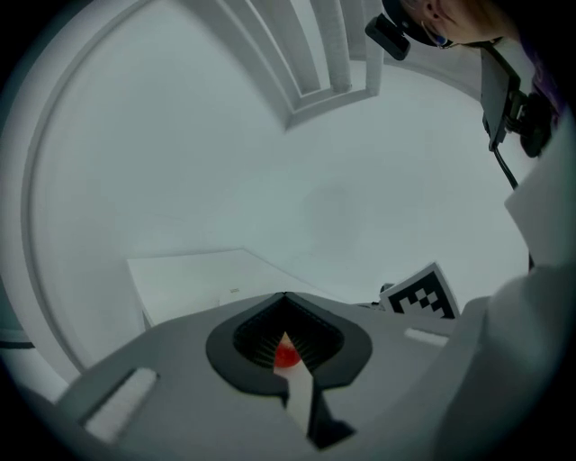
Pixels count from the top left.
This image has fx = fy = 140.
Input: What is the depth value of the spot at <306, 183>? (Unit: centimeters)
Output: 71.7 cm
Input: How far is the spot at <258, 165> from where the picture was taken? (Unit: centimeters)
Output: 69.1 cm
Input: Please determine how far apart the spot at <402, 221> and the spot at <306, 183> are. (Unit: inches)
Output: 20.8 in
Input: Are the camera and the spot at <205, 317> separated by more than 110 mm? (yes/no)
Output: no
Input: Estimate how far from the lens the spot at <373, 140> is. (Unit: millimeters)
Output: 592 mm
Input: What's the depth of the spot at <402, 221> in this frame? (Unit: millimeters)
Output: 539 mm
